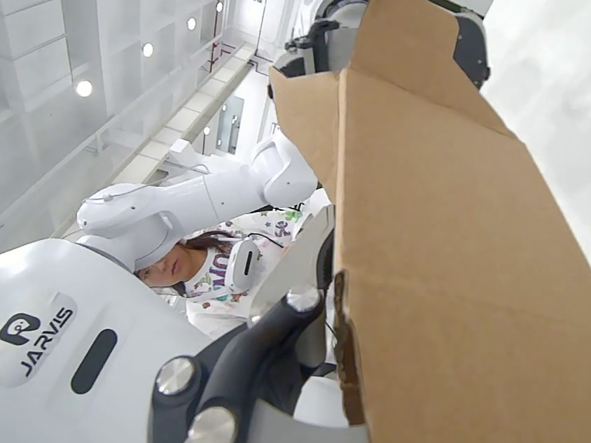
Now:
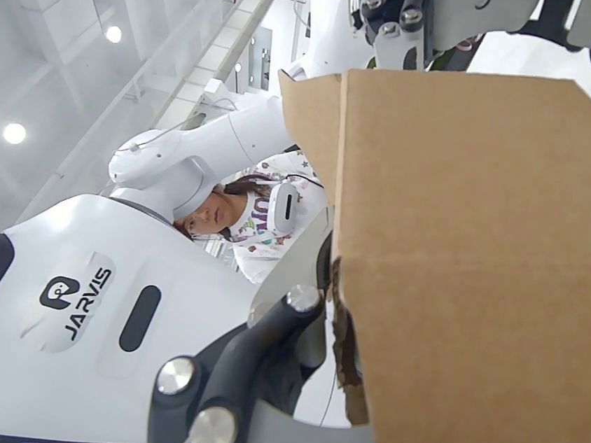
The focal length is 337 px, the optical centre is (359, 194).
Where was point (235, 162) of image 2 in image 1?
[203, 218]
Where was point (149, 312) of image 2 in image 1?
[104, 355]
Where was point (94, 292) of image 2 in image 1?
[53, 330]
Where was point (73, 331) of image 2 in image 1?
[28, 367]
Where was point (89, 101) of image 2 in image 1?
[46, 151]
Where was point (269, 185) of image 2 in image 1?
[230, 242]
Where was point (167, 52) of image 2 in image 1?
[136, 110]
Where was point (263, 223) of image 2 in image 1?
[221, 279]
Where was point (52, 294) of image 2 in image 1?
[11, 330]
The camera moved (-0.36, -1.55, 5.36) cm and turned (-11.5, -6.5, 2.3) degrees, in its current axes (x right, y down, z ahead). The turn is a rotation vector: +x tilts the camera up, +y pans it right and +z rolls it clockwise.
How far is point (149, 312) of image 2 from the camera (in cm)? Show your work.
In image 1: (104, 355)
Lens distortion: too large to triangulate
Depth by eye ≈ 34.7 cm
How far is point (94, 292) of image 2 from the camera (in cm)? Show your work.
In image 1: (53, 330)
Lens distortion: too large to triangulate
Depth by eye ≈ 31.4 cm
